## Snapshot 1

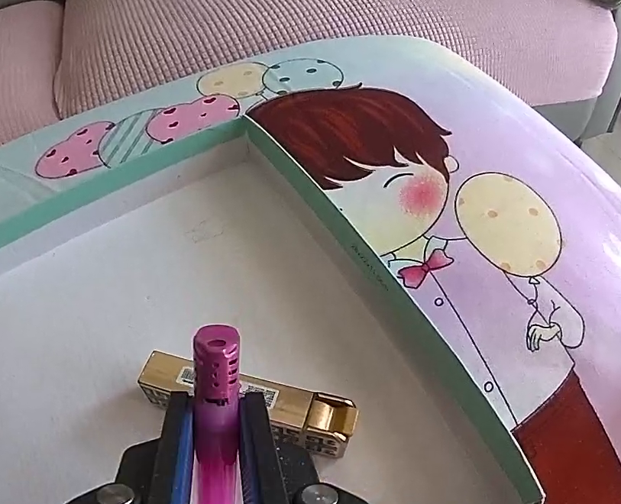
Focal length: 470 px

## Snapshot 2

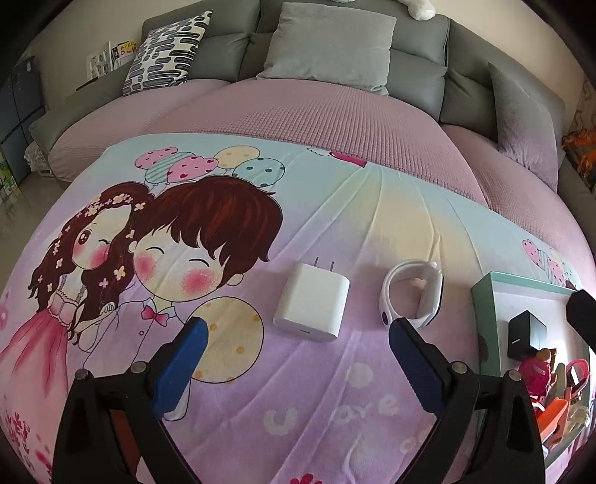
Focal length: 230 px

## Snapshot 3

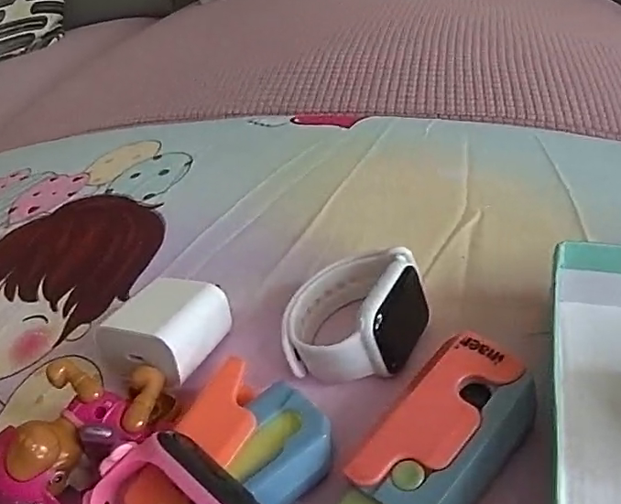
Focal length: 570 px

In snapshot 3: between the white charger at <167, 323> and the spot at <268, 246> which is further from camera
the spot at <268, 246>
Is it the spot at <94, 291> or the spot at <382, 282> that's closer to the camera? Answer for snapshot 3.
the spot at <382, 282>
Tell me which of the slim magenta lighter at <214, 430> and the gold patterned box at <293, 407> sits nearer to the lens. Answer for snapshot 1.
the slim magenta lighter
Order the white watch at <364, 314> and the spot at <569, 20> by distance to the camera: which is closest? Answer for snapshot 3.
the white watch at <364, 314>
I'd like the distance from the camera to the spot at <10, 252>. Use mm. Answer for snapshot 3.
~335 mm
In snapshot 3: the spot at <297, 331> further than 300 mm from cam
nope
